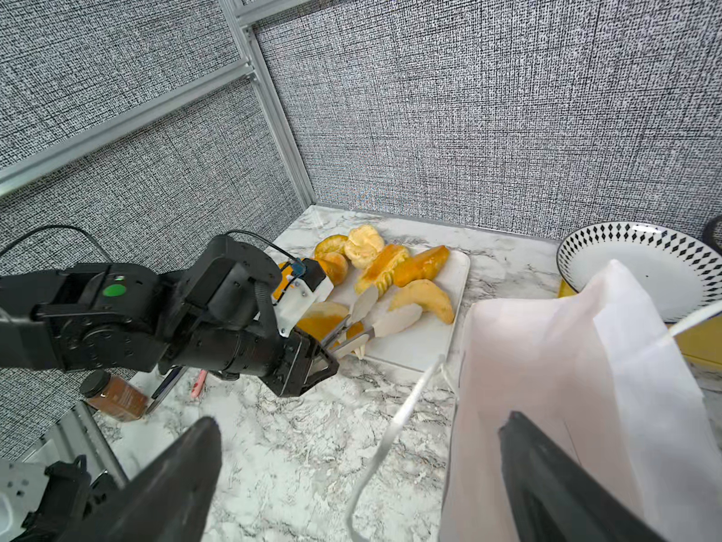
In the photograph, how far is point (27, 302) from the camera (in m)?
0.216

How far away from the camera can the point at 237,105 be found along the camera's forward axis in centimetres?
74.2

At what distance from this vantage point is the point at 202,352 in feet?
0.896

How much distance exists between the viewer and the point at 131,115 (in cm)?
57.7

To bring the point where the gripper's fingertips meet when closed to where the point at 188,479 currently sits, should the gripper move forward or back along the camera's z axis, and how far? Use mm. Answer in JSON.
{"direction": "back", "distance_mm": 17}

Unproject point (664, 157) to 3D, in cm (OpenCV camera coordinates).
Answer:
(46.1, -16.1, 46.0)

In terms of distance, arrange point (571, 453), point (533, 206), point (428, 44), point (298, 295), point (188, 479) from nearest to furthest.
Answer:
point (188, 479)
point (571, 453)
point (298, 295)
point (428, 44)
point (533, 206)

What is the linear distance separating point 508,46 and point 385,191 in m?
0.390

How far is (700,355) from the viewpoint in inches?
16.03

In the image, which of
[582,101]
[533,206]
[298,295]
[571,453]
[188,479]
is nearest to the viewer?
[188,479]

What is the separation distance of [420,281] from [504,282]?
167 millimetres

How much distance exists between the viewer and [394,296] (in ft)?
1.957

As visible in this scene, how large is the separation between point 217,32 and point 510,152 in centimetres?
68.4

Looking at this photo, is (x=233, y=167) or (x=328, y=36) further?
(x=233, y=167)

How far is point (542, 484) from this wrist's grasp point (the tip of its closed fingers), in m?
0.050

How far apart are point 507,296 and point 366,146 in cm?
45.6

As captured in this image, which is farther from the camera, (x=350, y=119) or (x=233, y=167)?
(x=233, y=167)

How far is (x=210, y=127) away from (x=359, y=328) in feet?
1.862

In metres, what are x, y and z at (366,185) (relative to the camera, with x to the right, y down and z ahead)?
(0.014, -0.216, 0.818)

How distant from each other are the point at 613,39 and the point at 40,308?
0.683 m

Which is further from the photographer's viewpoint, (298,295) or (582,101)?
(582,101)

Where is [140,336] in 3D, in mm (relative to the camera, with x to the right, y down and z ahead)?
(-175, 48, 240)

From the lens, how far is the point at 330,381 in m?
0.532

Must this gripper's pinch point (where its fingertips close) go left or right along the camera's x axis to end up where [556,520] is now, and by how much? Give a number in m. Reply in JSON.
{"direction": "right", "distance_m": 0.047}

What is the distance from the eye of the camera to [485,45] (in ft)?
1.599

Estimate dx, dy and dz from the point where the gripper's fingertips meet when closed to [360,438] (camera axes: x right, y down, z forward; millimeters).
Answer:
(-1, 182, 357)

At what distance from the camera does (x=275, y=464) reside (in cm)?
45.8
